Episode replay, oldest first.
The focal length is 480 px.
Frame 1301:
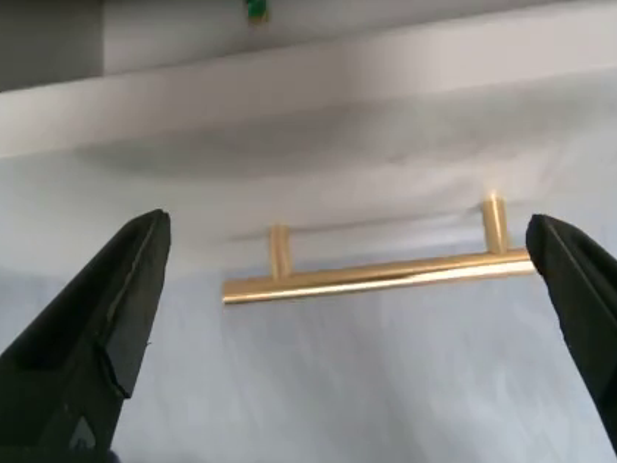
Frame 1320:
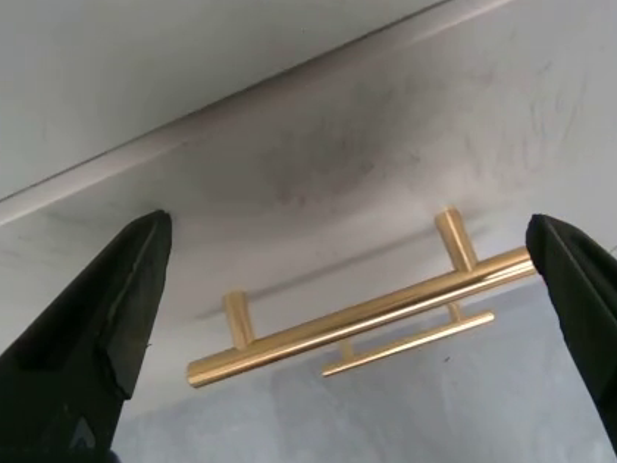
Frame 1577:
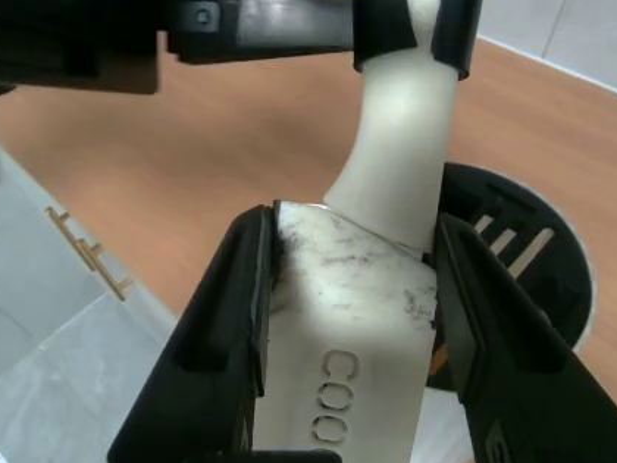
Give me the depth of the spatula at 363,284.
0.121 m

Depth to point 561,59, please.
0.662 m

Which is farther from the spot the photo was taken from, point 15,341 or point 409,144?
Point 15,341

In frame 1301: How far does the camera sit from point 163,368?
0.694 m

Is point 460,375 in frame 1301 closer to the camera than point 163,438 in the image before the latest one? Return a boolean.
True

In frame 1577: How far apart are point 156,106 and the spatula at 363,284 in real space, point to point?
0.625 m

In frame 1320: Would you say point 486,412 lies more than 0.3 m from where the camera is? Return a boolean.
True

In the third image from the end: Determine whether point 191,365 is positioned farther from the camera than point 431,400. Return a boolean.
True

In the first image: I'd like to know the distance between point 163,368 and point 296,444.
0.218 m

